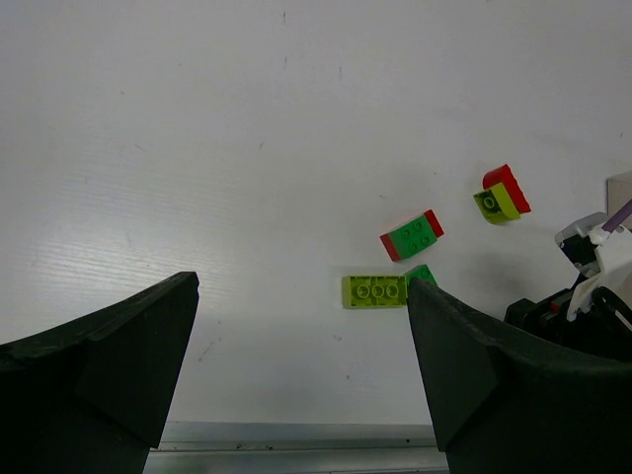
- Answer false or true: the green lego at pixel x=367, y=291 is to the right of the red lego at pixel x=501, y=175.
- False
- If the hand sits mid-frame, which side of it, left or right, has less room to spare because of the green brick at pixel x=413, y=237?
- Right
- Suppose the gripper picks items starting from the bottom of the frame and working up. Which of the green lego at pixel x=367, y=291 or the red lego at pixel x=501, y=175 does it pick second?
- The red lego
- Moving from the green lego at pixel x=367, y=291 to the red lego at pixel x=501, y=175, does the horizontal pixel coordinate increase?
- Yes
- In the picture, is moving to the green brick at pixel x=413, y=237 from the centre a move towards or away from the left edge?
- Away from
